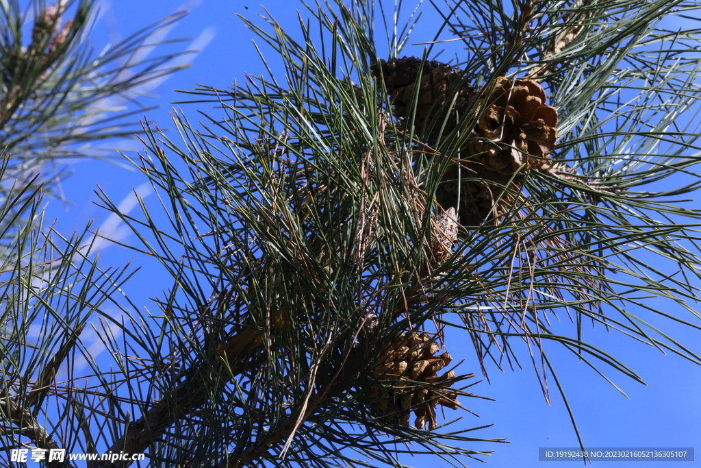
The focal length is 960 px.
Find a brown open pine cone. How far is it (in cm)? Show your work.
Location: (515, 127)
Opposite edges: (498, 173), (530, 80)
Apparent size = sqrt((530 - 498)^2 + (173 - 80)^2) = 98 px
True size ≈ 5.2 cm
Depth = focal length * true size / apparent size = 960 * 5.2 / 98 = 50.9 cm
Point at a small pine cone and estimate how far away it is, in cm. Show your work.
Location: (428, 91)
Opposite edges: (374, 64), (463, 111)
Apparent size = sqrt((463 - 374)^2 + (111 - 64)^2) = 101 px
True size ≈ 5.5 cm
Depth = focal length * true size / apparent size = 960 * 5.5 / 101 = 52.3 cm
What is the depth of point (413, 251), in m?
0.439
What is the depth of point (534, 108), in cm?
50.4
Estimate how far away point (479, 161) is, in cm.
50.3
